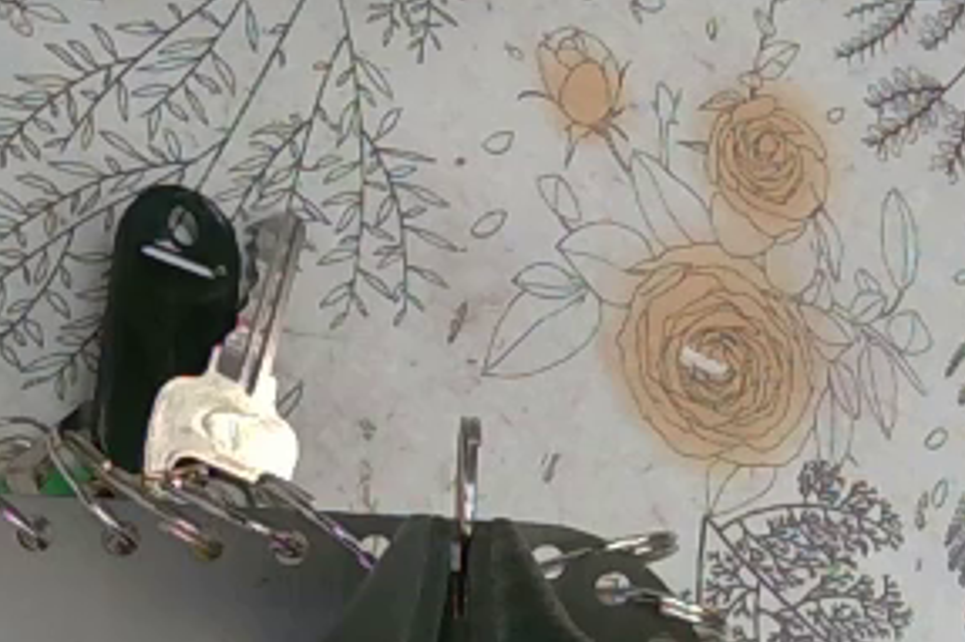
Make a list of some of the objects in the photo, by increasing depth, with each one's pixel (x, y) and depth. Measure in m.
1. silver key: [226, 418], 0.190 m
2. black key tag: [176, 257], 0.193 m

